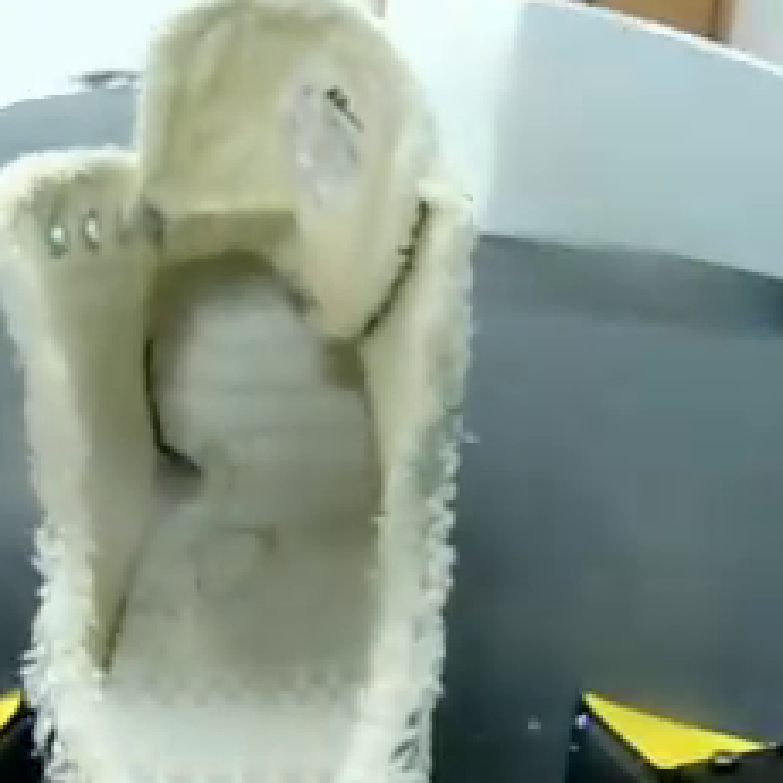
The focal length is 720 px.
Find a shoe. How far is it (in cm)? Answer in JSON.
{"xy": [243, 505], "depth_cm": 18.4}
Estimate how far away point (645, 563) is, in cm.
20.1
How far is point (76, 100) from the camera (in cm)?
61.7
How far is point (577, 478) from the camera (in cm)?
22.9
